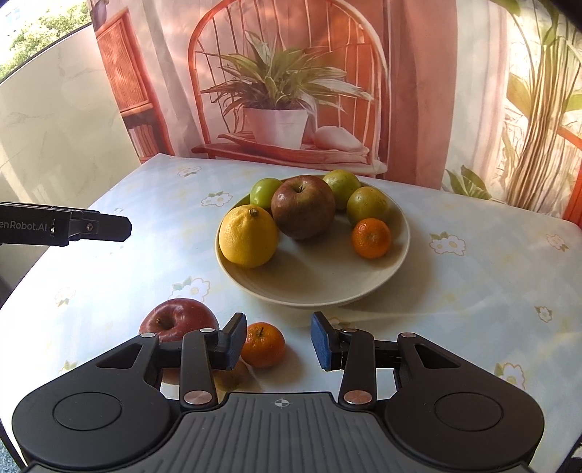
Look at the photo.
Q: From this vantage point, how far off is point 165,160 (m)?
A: Its depth is about 0.544 m.
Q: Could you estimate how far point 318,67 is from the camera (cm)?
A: Somewhere near 37.0 cm.
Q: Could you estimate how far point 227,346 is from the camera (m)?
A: About 0.094 m from the camera.
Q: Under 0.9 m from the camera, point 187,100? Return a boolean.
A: True
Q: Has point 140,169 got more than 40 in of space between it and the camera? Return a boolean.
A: False
